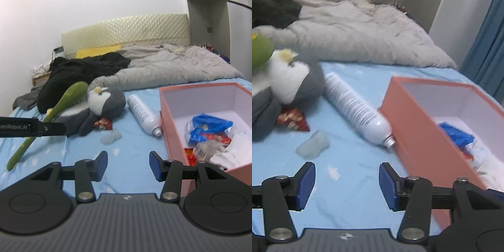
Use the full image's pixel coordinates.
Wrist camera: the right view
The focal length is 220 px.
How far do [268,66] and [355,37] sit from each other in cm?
37.5

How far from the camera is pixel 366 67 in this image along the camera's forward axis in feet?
2.365

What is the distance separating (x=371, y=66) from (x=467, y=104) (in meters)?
0.337

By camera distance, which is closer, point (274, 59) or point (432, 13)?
point (274, 59)

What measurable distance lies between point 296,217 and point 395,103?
0.960ft

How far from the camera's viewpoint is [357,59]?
70.3cm

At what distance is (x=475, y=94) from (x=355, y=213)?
0.489 m

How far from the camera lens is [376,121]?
442 millimetres

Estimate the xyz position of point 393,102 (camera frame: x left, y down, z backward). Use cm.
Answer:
(-3.3, -4.8, -47.2)

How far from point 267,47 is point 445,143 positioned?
0.341 metres

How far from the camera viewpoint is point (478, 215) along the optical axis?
70mm

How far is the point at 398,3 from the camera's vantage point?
1.989 m

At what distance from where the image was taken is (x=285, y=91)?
0.381 meters

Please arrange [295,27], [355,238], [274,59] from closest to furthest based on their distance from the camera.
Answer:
[355,238] → [274,59] → [295,27]

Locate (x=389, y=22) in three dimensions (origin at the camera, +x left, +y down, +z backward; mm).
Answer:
(-73, -568, -1152)

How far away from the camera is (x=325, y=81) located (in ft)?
1.511

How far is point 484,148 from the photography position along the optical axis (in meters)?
0.586

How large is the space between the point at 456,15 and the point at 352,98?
1944 millimetres

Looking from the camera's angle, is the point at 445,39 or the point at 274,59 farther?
the point at 445,39

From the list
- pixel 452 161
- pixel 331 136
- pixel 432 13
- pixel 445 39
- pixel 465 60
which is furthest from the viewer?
pixel 465 60

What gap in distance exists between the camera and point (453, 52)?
225.9cm

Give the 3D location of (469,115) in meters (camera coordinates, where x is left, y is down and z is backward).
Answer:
(-0.279, -0.030, -0.644)

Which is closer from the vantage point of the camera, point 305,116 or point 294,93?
point 294,93
